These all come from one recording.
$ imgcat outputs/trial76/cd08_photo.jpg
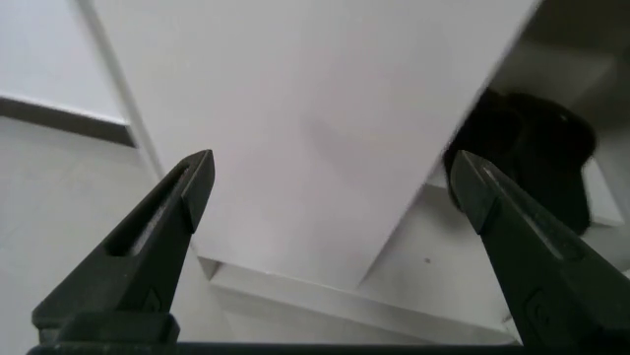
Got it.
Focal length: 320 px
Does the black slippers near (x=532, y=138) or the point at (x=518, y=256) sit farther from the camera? the black slippers near (x=532, y=138)
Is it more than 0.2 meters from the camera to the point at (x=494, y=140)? yes
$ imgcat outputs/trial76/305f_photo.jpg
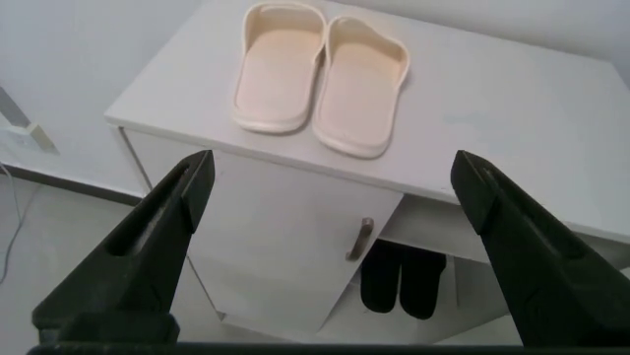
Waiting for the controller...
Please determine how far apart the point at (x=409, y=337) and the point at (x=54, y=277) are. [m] 0.857 meters
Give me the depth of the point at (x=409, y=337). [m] 0.666 meters
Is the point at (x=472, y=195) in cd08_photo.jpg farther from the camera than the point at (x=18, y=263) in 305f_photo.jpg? no
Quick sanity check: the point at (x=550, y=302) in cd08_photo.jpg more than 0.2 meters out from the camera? no
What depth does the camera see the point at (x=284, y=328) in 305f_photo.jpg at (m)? 0.678 meters
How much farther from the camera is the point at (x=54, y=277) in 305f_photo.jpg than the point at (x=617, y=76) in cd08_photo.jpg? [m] 0.458 meters
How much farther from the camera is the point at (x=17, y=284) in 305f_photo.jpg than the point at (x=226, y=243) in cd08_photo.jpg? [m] 0.359 meters
